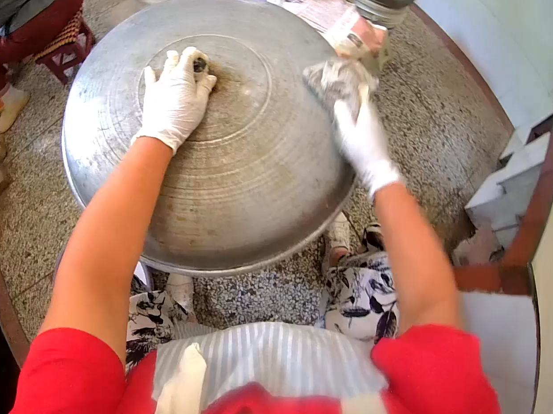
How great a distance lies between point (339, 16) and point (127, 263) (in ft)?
2.861

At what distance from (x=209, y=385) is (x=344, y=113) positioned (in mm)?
360

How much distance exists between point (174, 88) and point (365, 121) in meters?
0.262

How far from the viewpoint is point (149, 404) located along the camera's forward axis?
0.485 feet

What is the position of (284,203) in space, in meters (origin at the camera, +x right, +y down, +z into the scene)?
(0.010, -0.005, 0.353)

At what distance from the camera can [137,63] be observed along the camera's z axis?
0.349 meters

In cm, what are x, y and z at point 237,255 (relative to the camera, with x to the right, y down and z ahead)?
(-5.1, 6.4, 35.6)

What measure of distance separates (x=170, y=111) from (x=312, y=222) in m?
0.241

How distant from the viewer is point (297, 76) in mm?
384

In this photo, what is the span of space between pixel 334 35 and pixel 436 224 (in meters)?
0.820

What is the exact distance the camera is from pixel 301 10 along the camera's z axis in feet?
2.226

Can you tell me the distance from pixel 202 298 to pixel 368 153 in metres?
0.698

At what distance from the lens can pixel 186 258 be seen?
13.81 inches

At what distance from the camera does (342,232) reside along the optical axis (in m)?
0.844

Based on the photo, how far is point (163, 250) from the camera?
13.60 inches

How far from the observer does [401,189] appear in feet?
1.050

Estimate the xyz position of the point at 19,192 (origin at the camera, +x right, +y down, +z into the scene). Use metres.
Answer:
(-1.077, -0.068, 0.776)

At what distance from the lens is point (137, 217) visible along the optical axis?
9.71 inches
